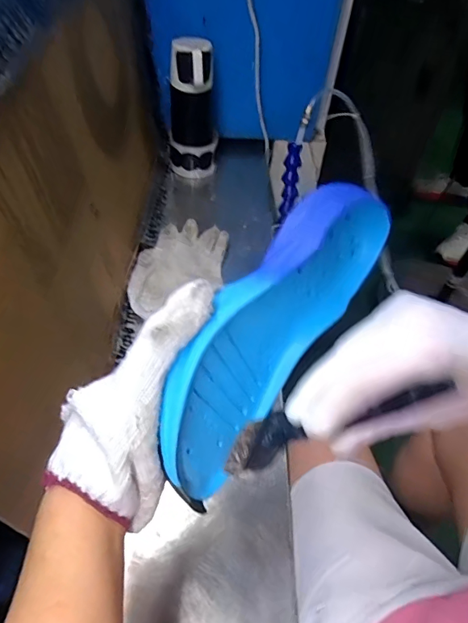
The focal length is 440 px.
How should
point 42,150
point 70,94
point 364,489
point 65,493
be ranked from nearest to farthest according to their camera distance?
point 65,493
point 42,150
point 70,94
point 364,489

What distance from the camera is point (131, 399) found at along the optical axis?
231 mm

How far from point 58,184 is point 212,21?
1.525 feet

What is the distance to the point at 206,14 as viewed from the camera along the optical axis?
0.675m

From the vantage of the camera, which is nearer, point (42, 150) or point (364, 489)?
point (42, 150)

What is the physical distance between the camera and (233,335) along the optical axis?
0.902 feet

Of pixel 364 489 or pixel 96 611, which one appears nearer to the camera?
pixel 96 611

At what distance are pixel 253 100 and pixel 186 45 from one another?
197 millimetres

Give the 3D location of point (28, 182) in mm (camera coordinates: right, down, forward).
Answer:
(-151, -95, 325)

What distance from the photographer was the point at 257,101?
2.592 feet

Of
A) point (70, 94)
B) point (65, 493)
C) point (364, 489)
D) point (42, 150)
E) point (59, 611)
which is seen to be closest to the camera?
point (59, 611)

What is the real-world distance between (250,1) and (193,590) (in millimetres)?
773

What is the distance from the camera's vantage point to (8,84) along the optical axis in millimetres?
289

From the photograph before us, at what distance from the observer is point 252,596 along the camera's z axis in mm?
395

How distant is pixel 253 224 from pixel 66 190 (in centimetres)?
36.3

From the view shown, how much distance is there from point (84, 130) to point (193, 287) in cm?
29.5

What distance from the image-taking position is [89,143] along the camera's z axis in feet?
1.530

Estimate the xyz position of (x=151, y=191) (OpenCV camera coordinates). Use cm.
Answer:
(-13.2, -19.4, 71.2)

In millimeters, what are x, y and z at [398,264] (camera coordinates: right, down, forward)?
(645, -183, 1727)

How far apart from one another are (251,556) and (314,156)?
2.419 feet

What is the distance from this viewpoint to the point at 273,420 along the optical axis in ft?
0.949

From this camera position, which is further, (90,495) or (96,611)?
(90,495)

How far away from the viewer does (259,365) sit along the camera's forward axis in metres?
0.301
